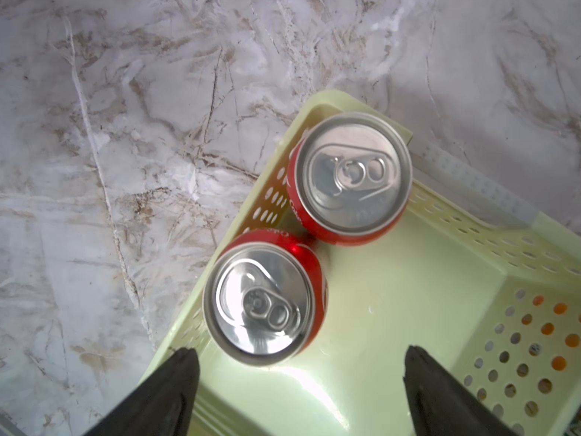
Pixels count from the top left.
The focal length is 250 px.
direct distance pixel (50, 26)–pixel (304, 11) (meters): 0.276
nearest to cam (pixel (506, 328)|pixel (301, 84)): pixel (506, 328)
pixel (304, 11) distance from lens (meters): 0.243
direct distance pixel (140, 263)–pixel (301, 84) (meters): 0.228
